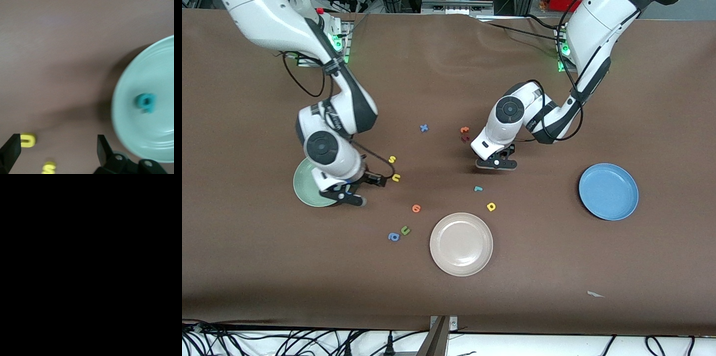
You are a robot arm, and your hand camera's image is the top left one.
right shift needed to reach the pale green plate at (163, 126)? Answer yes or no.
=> yes
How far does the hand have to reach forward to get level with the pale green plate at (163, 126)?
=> 2.6 inches
